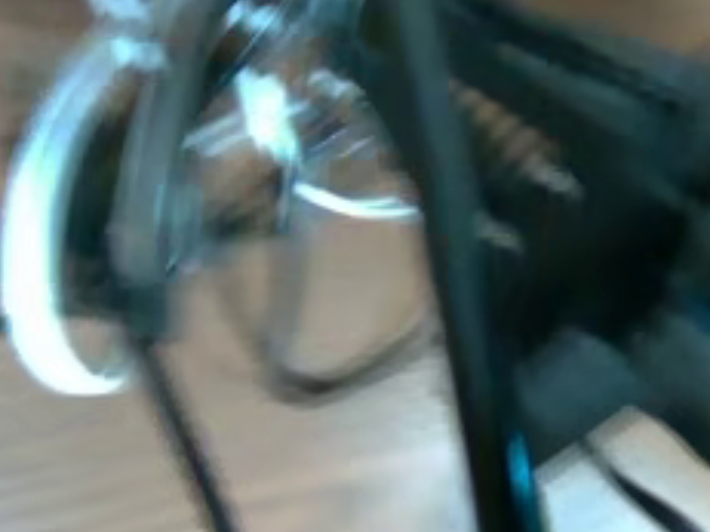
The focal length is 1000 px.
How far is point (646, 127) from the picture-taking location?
0.195 metres

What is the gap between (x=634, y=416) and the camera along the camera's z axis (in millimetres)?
193

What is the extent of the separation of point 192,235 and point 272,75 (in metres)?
0.050

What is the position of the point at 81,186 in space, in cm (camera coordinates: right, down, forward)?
(-6.6, -2.0, 26.7)

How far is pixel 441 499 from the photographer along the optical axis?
0.424 m

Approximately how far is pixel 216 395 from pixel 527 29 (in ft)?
0.530

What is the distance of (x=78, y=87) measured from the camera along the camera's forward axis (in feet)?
0.853

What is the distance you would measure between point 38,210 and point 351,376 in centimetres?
13.4

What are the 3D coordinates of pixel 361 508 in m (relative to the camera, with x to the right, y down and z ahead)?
(0.004, 0.093, 0.387)

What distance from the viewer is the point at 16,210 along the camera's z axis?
26.0cm

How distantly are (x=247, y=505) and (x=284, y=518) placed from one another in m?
0.021

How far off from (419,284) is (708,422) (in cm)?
17.8

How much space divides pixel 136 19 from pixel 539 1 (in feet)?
0.530

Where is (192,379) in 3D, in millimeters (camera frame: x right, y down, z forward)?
(-47, 34, 313)

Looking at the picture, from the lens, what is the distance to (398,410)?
1.265 ft

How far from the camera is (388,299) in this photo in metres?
0.362

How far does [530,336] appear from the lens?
7.92 inches

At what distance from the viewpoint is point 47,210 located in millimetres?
264
